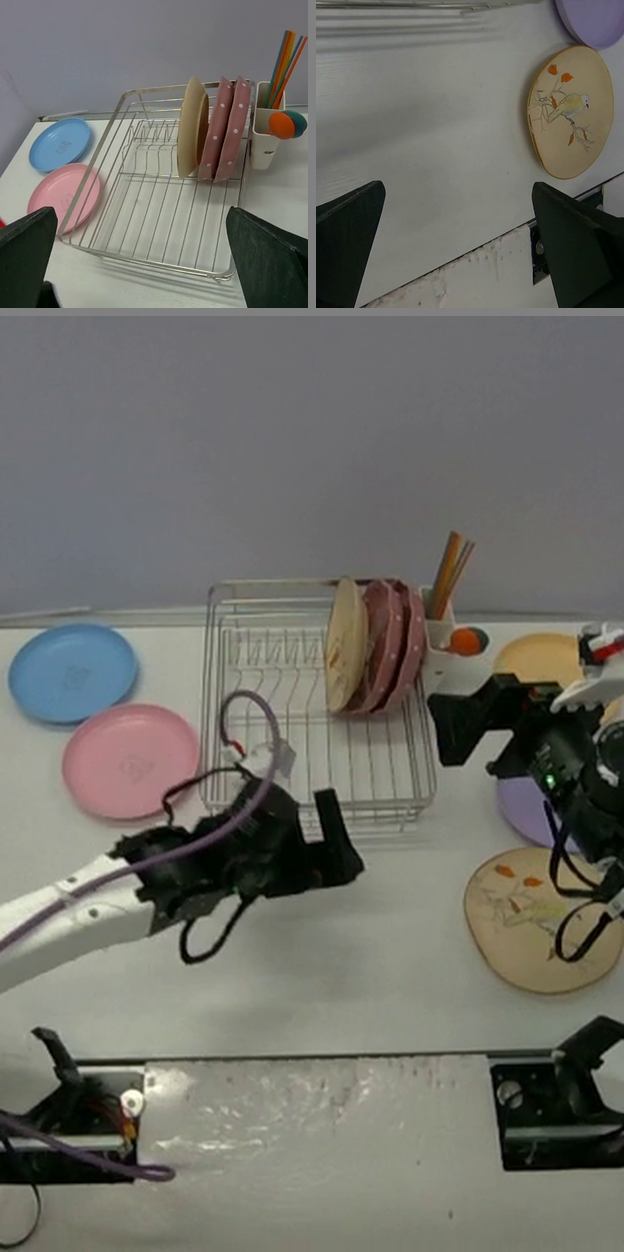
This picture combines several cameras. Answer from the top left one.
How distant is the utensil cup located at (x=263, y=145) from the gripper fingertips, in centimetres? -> Around 37.2 cm to the utensil cup located at (x=263, y=145).
